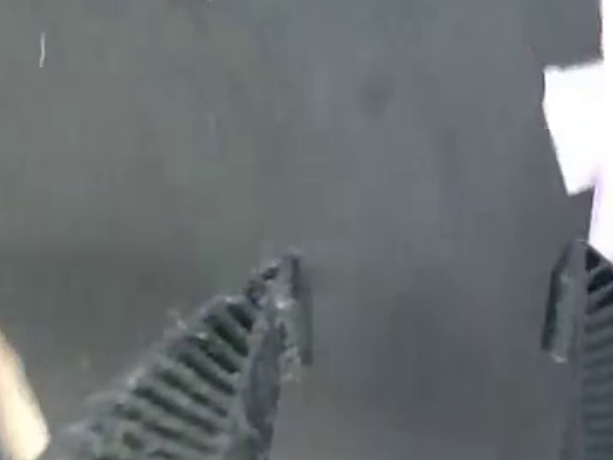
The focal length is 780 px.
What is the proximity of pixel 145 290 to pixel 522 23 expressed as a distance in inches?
4.68

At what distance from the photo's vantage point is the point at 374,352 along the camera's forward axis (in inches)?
8.37

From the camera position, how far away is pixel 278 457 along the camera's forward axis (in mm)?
237

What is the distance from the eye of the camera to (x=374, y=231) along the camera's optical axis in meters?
0.194

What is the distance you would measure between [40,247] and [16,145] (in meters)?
0.029

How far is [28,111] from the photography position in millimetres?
192

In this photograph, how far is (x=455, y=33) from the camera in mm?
166

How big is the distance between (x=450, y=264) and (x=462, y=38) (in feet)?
0.191

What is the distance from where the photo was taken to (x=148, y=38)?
17.9 centimetres

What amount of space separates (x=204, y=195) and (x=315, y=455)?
8.9cm

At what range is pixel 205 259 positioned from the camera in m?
0.205

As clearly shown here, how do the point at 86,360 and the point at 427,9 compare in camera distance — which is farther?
the point at 86,360

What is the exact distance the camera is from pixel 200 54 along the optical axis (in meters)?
0.179

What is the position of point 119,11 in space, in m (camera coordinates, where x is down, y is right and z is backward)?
(-0.049, -0.042, -0.176)

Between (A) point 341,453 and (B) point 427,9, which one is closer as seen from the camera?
(B) point 427,9

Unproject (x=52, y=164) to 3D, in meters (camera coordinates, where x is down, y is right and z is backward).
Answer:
(-0.016, -0.062, -0.197)

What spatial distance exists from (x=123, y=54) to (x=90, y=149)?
0.026 m

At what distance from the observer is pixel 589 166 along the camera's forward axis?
0.177 m

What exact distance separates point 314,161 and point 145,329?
2.80 inches

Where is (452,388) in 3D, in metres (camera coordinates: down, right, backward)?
(0.043, 0.040, -0.214)
